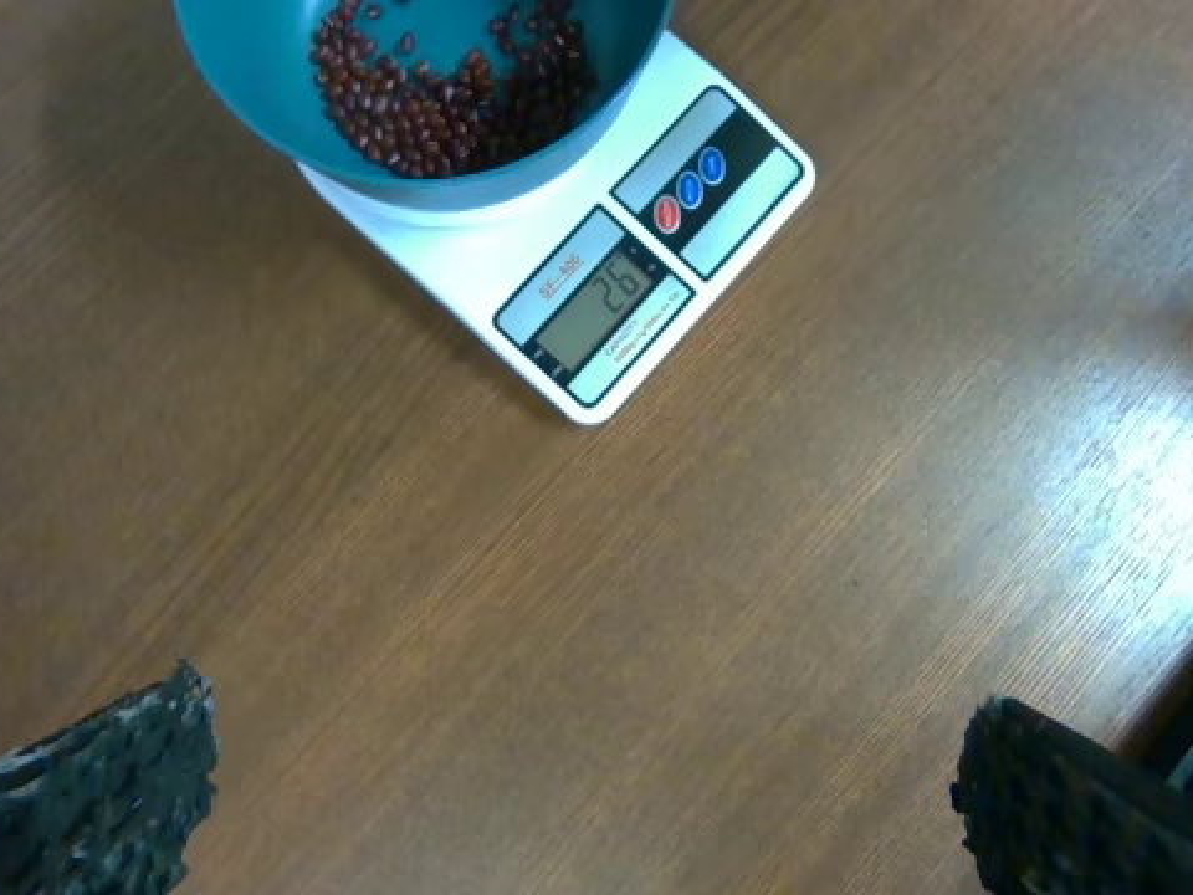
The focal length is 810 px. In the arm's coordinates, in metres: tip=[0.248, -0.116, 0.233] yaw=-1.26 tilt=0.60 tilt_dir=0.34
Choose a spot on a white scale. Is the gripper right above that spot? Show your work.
White scale: at (580, 272)
Where the gripper would land: (606, 615)
Error right in the image ≈ -0.013 m
Error up in the image ≈ 0.141 m
Image right, in the arm's axes = (cos(yaw), sin(yaw)) = (cos(-1.26), sin(-1.26)) = (0.306, -0.952)
Image up, in the arm's axes = (-sin(yaw), cos(yaw)) = (0.952, 0.306)
Move = error right × image right + error up × image up = -0.013 × (0.306, -0.952) + 0.141 × (0.952, 0.306) = (0.130, 0.056) m
Target = tip + move = (0.248, -0.116) + (0.130, 0.056) = (0.378, -0.060) m
Length of the move = √(0.130² + 0.056²) = 0.142 m
Lined up (within 0.02 m)? 0.142 ≥ 0.02, so no
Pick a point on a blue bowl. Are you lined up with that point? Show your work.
Blue bowl: at (247, 36)
Where the gripper would land: (606, 615)
Error right in the image ≈ -0.132 m
Error up in the image ≈ 0.208 m
Image right, in the arm's axes = (cos(yaw), sin(yaw)) = (cos(-1.26), sin(-1.26)) = (0.306, -0.952)
Image up, in the arm's axes = (-sin(yaw), cos(yaw)) = (0.952, 0.306)
Move = error right × image right + error up × image up = -0.132 × (0.306, -0.952) + 0.208 × (0.952, 0.306) = (0.158, 0.189) m
Target = tip + move = (0.248, -0.116) + (0.158, 0.189) = (0.406, 0.073) m
Length of the move = √(0.158² + 0.189²) = 0.246 m
Lined up (within 0.02 m)? 0.246 ≥ 0.02, so no
